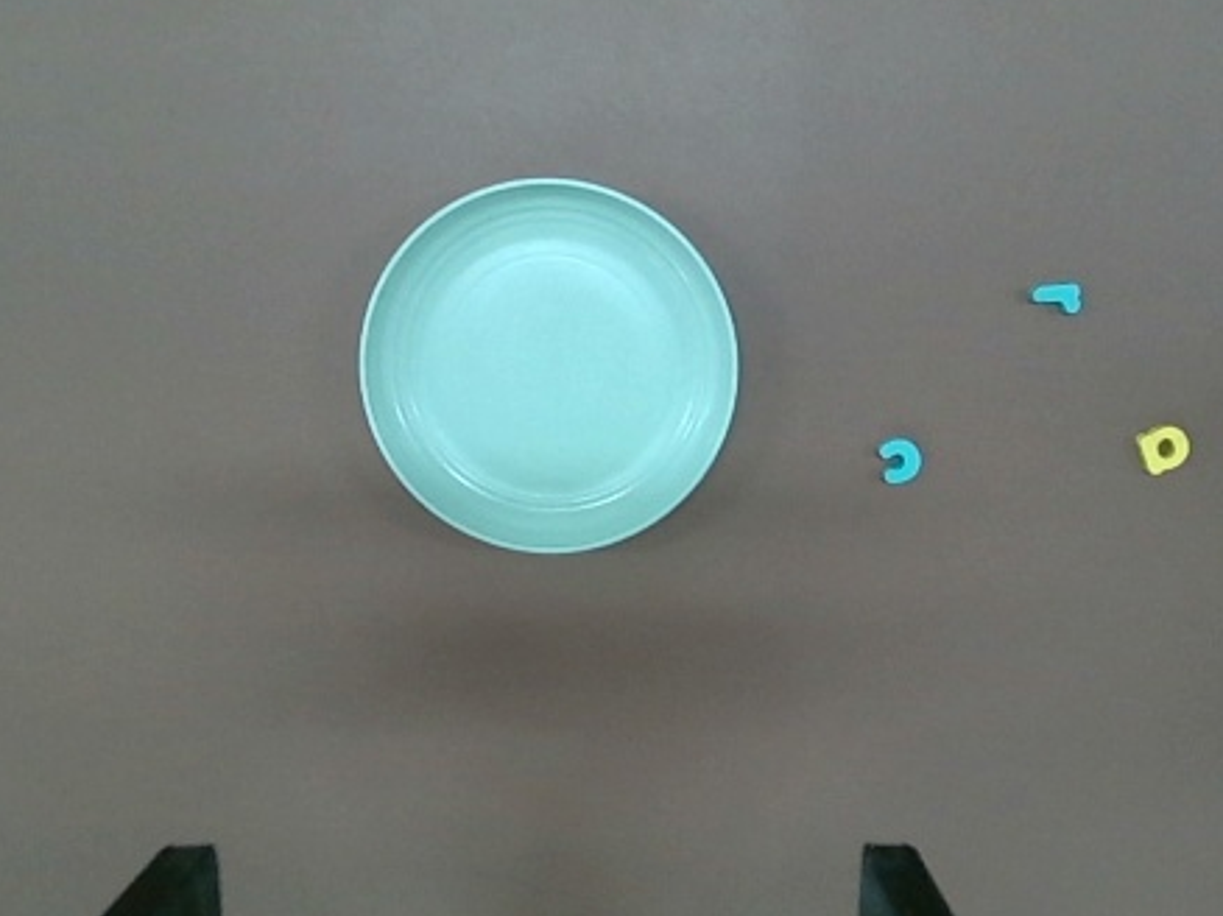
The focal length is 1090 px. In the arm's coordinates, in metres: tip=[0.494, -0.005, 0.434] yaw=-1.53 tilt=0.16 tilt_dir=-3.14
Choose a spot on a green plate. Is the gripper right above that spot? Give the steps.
Green plate: at (545, 367)
Spot straight below the gripper: (596, 376)
Offset right in the image ≈ -0.028 m
Offset up in the image ≈ 0.005 m
Image right, in the arm's axes = (cos(yaw), sin(yaw)) = (cos(-1.53), sin(-1.53)) = (0.041, -0.999)
Image up, in the arm's axes = (-sin(yaw), cos(yaw)) = (0.999, 0.041)
Move = offset right * image right + offset up * image up = -0.028 * (0.041, -0.999) + 0.005 * (0.999, 0.041) = (0.004, 0.028) m
Target = tip + move = (0.494, -0.005) + (0.004, 0.028) = (0.498, 0.023) m
Distance to move = sqrt(0.004^2 + 0.028^2) = 0.028 m
Lined up (within 0.02 m)? 0.028 >= 0.02, so no
